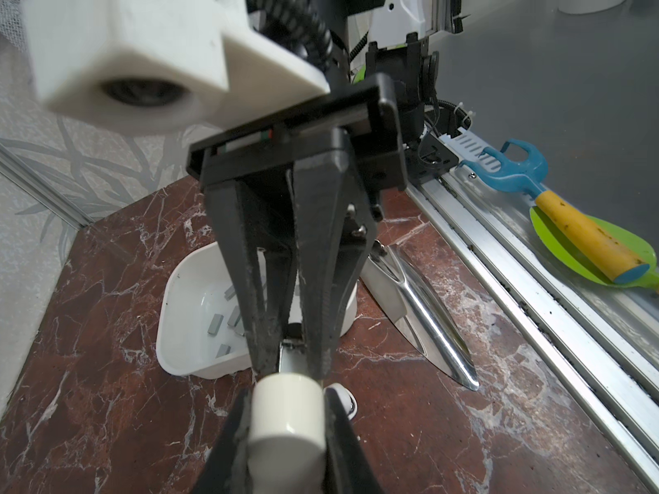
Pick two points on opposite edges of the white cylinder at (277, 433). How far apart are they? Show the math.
True span ≈ 2.0 cm
Opposite edges: (249, 433), (324, 433)
Span in pixels = 324 - 249 = 75 px
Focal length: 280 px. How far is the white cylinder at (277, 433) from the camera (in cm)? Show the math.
Distance from the camera = focal length × true span / span in pixels = 280 × 2.0 / 75 = 7.5 cm
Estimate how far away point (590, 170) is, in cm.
32.8
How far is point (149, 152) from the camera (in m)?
0.707
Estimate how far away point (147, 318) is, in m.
0.450
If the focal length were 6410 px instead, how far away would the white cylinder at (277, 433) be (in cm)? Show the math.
Distance from the camera = focal length × true span / span in pixels = 6410 × 2.0 / 75 = 170.9 cm
